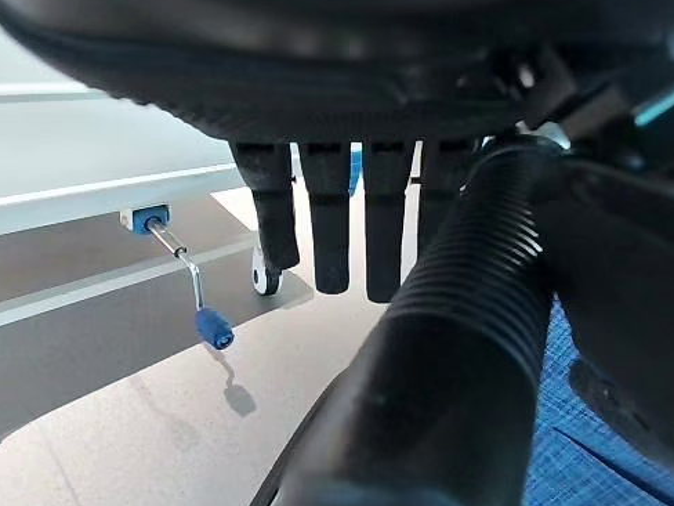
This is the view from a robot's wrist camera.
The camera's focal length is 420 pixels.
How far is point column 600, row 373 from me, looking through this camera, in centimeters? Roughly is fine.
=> 7 centimeters
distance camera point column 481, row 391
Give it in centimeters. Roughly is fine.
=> 5 centimeters
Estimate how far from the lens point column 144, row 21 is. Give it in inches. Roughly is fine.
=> 2 inches
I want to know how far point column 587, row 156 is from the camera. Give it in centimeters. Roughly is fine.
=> 5 centimeters
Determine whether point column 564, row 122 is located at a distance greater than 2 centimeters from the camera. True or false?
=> true
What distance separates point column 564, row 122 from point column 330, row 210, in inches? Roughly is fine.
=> 4 inches
